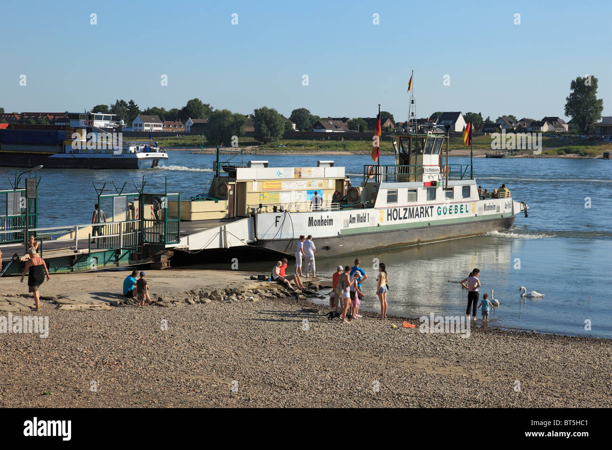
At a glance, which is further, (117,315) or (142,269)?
(142,269)

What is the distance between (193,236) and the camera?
24.1 meters

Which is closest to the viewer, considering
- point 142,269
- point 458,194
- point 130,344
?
point 130,344

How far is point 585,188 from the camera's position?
250 ft

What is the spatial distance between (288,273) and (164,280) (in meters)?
6.17

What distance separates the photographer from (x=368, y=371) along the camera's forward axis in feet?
41.4

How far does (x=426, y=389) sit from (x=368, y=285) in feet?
39.9

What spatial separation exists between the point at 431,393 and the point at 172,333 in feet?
20.5

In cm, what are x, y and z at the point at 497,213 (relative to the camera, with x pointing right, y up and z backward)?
(1170, 68, -3859)

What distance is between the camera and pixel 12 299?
1589 centimetres

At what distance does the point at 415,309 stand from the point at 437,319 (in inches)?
68.5

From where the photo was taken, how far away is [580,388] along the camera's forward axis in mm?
12250

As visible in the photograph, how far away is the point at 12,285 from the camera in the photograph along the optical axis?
17.8 m

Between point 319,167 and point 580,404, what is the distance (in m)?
21.4

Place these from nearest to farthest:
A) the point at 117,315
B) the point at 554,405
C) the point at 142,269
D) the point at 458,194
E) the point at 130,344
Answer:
the point at 554,405
the point at 130,344
the point at 117,315
the point at 142,269
the point at 458,194

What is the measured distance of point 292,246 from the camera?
2734 centimetres

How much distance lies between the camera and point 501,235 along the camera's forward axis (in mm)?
38969

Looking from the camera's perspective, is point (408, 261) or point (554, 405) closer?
point (554, 405)

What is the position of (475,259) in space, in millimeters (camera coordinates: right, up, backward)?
(8356, -1685, -31172)

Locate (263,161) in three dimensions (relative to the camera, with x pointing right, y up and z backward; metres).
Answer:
(-2.03, 3.02, -30.08)

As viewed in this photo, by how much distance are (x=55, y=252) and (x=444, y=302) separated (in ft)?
43.6

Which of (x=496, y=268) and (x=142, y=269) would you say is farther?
(x=496, y=268)

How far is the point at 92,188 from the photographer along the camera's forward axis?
67.1m
